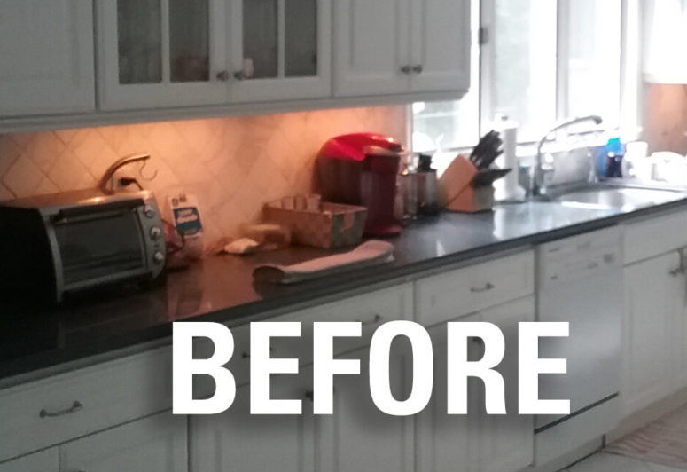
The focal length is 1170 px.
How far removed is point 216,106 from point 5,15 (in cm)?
75

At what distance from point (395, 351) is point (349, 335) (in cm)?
24

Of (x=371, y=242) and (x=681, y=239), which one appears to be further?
(x=681, y=239)

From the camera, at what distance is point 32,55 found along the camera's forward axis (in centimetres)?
272

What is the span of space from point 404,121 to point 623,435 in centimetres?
158

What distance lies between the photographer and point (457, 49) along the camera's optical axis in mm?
4133

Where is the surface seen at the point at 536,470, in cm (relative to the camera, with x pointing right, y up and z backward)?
(70, -85, -425)

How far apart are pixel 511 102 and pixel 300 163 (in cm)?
139

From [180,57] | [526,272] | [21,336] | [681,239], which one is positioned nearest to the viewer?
[21,336]

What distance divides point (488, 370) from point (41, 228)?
5.29 ft

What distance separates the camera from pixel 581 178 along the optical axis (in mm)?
5367

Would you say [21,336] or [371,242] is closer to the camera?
[21,336]

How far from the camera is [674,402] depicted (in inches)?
201

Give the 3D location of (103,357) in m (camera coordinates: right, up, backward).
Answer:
(-0.52, -0.27, -2.58)

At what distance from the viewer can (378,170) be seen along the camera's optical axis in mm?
3897

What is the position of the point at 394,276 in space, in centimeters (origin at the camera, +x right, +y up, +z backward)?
(15, -12, -337)

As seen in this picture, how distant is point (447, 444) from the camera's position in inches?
144

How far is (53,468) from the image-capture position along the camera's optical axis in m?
2.48

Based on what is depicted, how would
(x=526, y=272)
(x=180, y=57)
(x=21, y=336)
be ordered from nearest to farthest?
1. (x=21, y=336)
2. (x=180, y=57)
3. (x=526, y=272)

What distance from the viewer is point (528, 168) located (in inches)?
192

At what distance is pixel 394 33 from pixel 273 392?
139 centimetres

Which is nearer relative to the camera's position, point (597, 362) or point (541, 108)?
point (597, 362)

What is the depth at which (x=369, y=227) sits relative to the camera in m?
3.89
